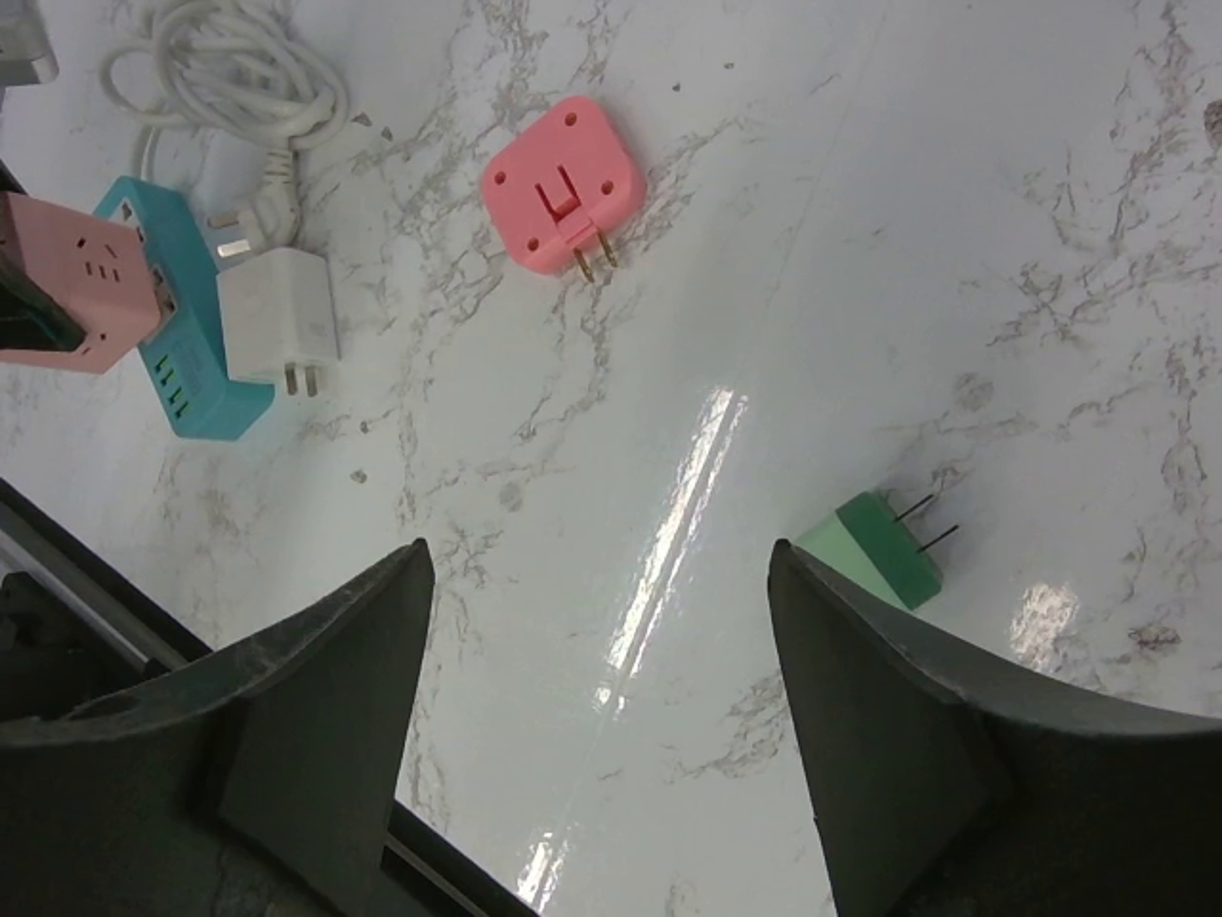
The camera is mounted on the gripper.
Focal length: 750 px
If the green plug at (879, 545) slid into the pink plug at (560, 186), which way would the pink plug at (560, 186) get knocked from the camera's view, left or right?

Left

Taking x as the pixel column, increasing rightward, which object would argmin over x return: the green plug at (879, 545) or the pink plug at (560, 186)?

The pink plug

